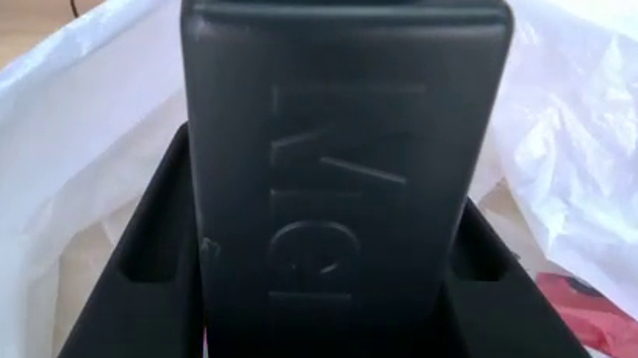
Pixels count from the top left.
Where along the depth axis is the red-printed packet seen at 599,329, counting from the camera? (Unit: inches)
6
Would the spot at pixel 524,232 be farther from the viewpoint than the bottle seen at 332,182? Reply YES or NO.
YES
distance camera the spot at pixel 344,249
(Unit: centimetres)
7
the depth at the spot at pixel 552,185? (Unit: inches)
6
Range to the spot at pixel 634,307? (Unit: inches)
6
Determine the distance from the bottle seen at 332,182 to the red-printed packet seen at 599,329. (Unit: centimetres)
12
